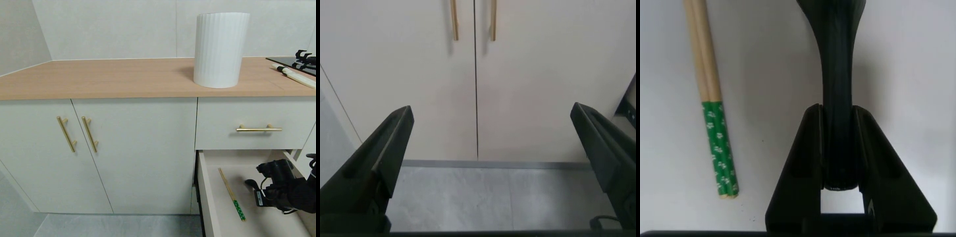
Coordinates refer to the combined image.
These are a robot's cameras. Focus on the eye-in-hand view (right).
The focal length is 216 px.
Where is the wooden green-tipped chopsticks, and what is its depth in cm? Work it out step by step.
Location: (710, 98)
Endpoints: (700, 100), (721, 96)
Size in the image = √((721 − 700)² + (100 − 96)²) = 21 px
Physical size ≈ 1.6 cm
Distance from the camera = focal length × physical size ÷ size in the image = 216 × 1.6 ÷ 21 = 16.5 cm
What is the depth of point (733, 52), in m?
0.165
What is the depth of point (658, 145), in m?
0.173
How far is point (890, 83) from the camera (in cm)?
16.8
